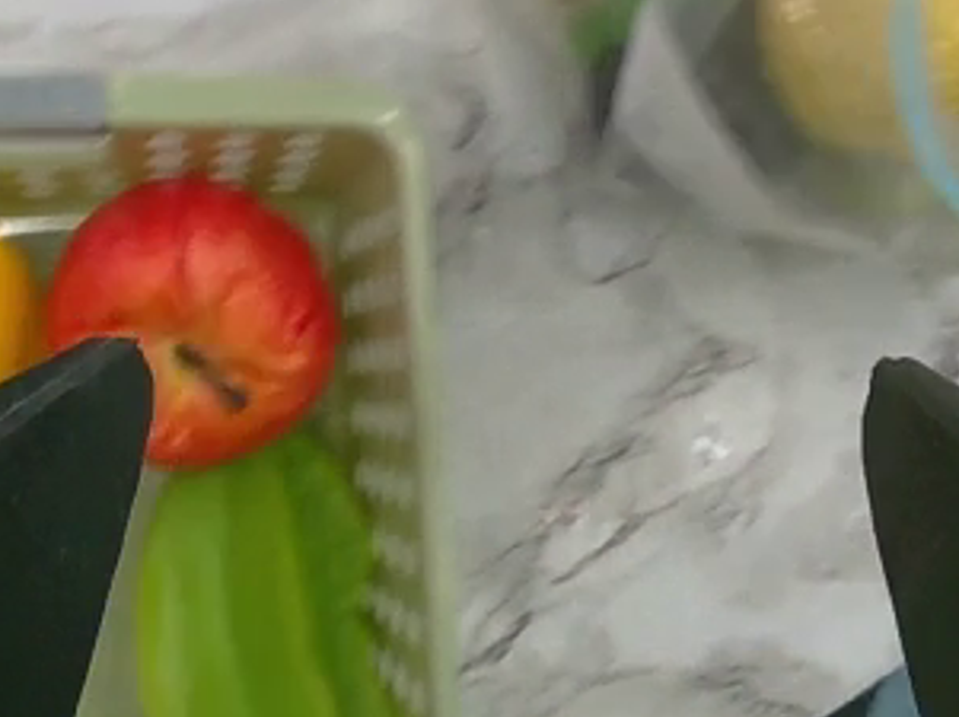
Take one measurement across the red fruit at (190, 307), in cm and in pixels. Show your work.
Actual size ~ 6.3 cm
Edge pixels: (103, 208), (295, 425)
Apparent size = sqrt((295 - 103)**2 + (425 - 208)**2) = 290 px
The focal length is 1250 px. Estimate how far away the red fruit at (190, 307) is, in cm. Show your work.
Depth = focal length * actual size / apparent size = 1250 * 6.3 / 290 = 27.2 cm
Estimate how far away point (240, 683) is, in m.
0.276
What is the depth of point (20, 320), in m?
0.277
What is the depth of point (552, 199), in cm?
36.4
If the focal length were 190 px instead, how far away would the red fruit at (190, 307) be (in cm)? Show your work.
Depth = focal length * actual size / apparent size = 190 * 6.3 / 290 = 4.1 cm
